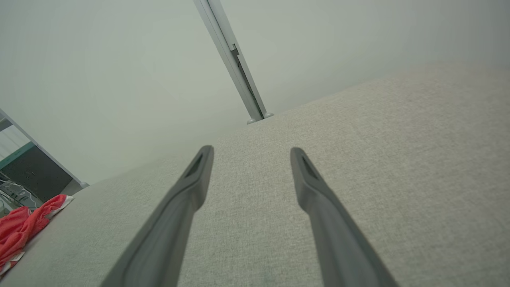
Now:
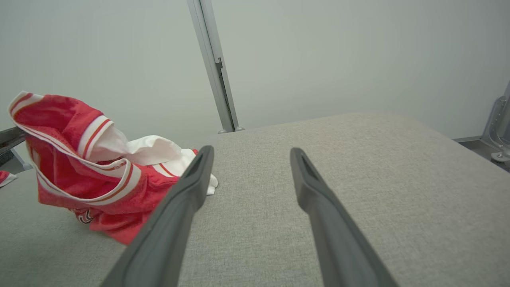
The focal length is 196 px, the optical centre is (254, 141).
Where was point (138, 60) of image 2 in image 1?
[156, 66]
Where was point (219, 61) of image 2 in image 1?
[234, 48]
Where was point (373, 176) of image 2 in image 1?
[447, 144]
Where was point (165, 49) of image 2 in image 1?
[178, 48]
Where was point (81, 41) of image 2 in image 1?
[101, 60]
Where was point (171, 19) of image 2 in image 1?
[178, 15]
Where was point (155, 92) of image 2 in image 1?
[178, 94]
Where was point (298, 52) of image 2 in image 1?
[318, 16]
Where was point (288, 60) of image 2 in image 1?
[308, 28]
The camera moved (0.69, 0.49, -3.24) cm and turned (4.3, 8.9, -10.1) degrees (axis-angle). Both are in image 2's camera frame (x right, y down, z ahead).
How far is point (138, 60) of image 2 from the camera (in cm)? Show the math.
Same point in image 1: (156, 66)
Lens distortion: small
With the camera's turn undone = (156, 66) rotated by (-4.3, -8.9, 10.1) degrees = (133, 57)
Disparity in x = 133 - 138 = -5 px, too small to triangulate
Estimated depth ≈ 64.5 cm
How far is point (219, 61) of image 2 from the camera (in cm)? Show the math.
Same point in image 1: (234, 48)
Lens distortion: small
With the camera's turn undone = (234, 48) rotated by (-4.3, -8.9, 10.1) degrees = (219, 59)
Disparity in y = 59 - 61 = -2 px, too small to triangulate
Estimated depth ≈ 64.6 cm
